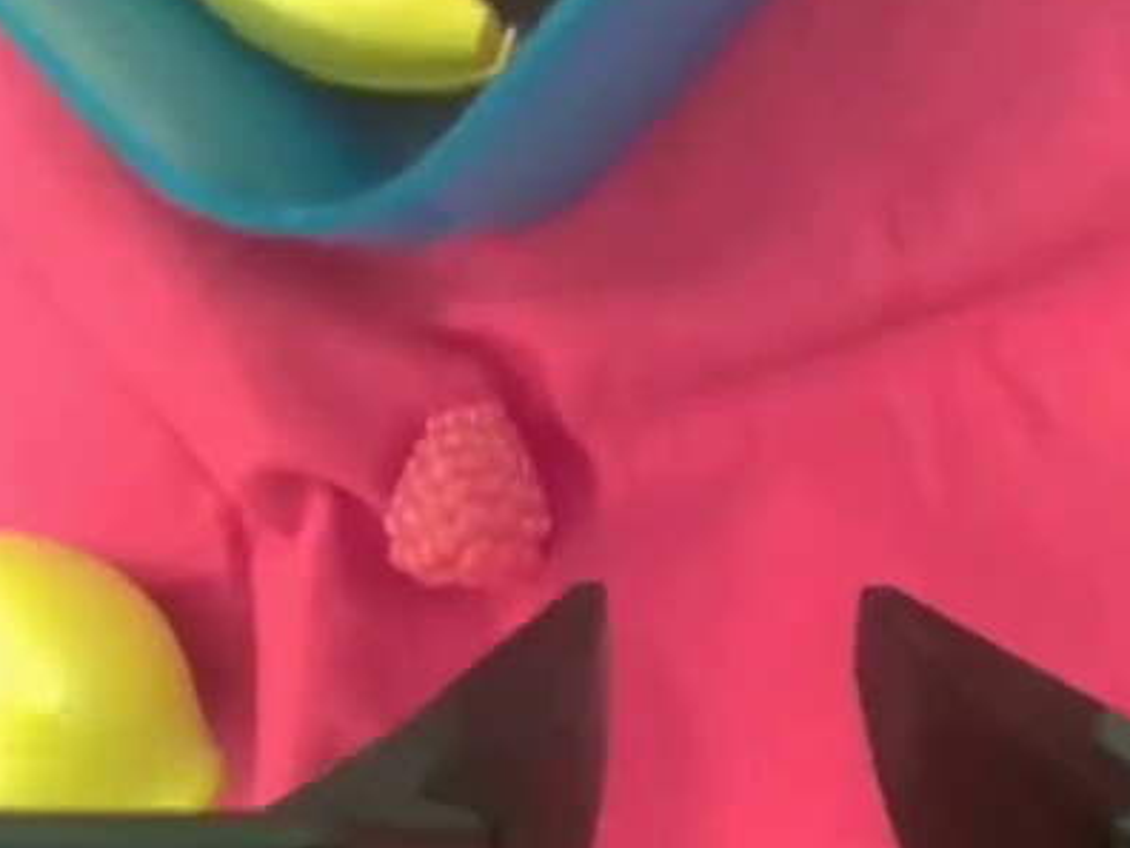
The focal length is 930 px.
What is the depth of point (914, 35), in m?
0.128
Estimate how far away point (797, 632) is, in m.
0.139
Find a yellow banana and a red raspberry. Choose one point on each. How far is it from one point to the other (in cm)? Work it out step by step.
Yellow banana: pixel (403, 38), depth ≈ 11.4 cm
Red raspberry: pixel (466, 506), depth ≈ 13.4 cm
Difference in the image plane ≈ 5.8 cm
Depth difference = 13.4 − 11.4 = 2.0 cm
Total distance = √(difference in the image plane² + depth difference²) = √(5.8² + 2.0²) = 6.1 cm
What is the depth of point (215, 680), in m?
0.147
